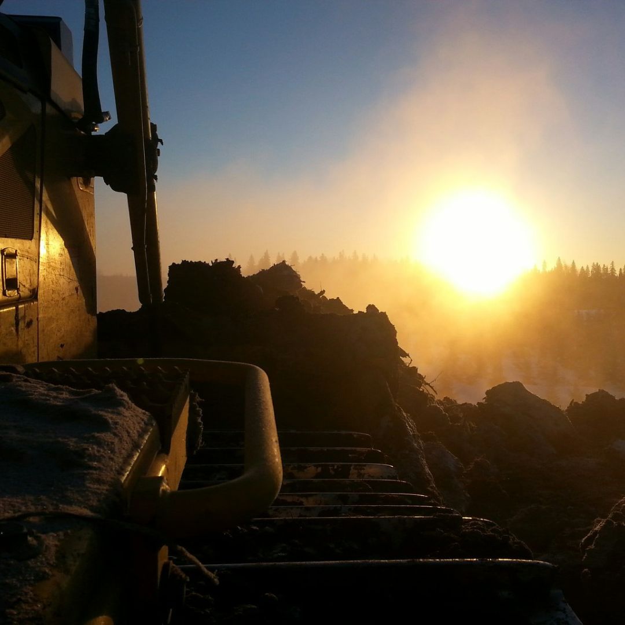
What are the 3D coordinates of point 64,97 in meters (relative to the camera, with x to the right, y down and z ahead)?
(-1.32, -1.14, 2.96)

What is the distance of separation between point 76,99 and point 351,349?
7.77ft

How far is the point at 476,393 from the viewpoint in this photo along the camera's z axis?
3506 cm

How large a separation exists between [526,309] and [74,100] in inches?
2623

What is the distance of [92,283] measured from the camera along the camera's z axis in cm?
332

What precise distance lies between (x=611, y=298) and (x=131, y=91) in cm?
6630

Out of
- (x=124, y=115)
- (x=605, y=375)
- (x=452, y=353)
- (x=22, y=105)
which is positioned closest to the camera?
(x=22, y=105)

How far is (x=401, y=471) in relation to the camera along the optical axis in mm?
3561

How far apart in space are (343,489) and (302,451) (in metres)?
0.49

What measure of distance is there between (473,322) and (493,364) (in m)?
20.7

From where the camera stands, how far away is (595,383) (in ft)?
123

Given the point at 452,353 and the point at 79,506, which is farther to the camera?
the point at 452,353

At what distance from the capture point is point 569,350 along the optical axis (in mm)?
48000

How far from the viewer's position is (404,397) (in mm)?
6445

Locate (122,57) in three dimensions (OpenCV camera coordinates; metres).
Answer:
(-1.11, -1.49, 3.24)

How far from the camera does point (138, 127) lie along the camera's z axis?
334cm

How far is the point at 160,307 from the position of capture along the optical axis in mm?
4082

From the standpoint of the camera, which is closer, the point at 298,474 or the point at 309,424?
the point at 298,474

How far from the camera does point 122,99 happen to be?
10.8 ft

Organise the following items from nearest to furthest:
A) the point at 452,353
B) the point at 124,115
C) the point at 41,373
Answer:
the point at 41,373, the point at 124,115, the point at 452,353

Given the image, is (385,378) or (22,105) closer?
(22,105)

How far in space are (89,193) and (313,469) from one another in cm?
212

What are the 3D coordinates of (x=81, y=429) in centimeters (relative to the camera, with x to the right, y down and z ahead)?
(-51, 26, 122)
